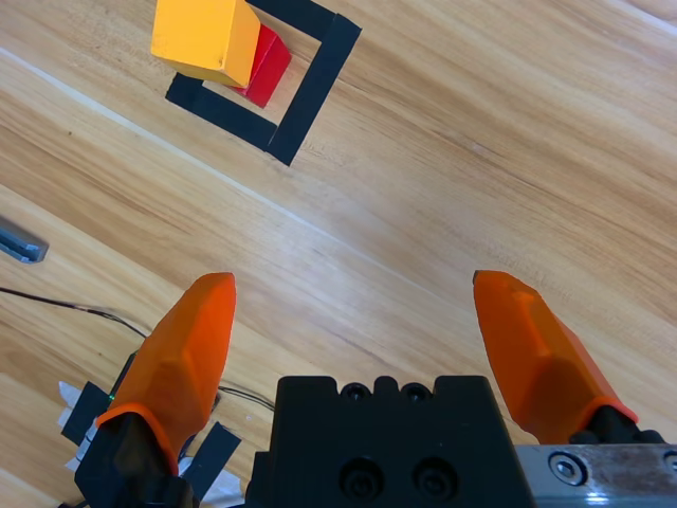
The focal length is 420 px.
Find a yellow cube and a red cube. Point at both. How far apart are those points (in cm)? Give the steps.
Yellow cube: pixel (205, 37), depth ≈ 20.5 cm
Red cube: pixel (273, 57), depth ≈ 25.2 cm
Difference in the image plane ≈ 3.0 cm
Depth difference = 25.2 - 20.5 = 4.7 cm
Total distance = sqrt(difference in the image plane^2 + depth difference^2) = sqrt(3.0^2 + 4.7^2) = 5.6 cm
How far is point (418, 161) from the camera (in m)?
0.28
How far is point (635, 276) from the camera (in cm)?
27.8
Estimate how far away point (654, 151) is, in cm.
26.5
